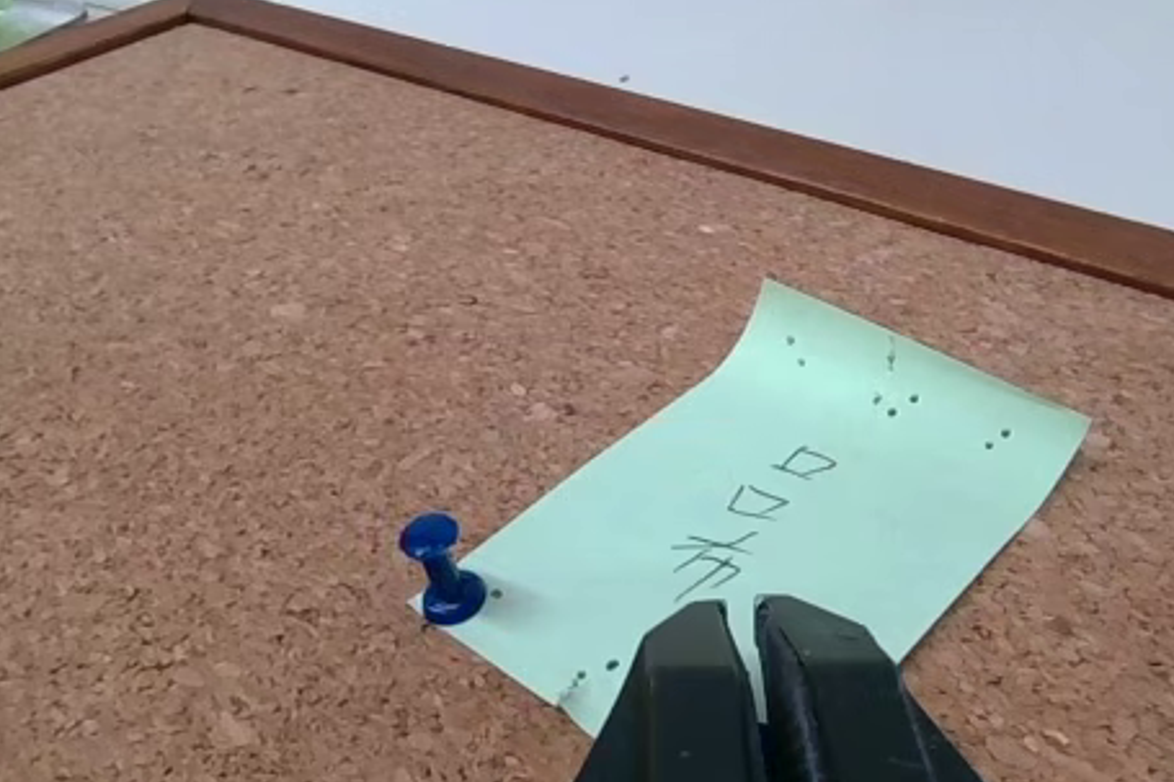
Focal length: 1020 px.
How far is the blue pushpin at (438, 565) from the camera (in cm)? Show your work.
True size ≈ 1.4 cm
Edges: (416, 517), (463, 620)
Size in the image = √((463 − 416)² + (620 − 517)²) = 113 px
Depth = focal length × true size ÷ size in the image = 1020 × 1.4 ÷ 113 = 12.6 cm
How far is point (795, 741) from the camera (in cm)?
7.6
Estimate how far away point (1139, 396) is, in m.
0.147
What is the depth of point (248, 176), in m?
0.208
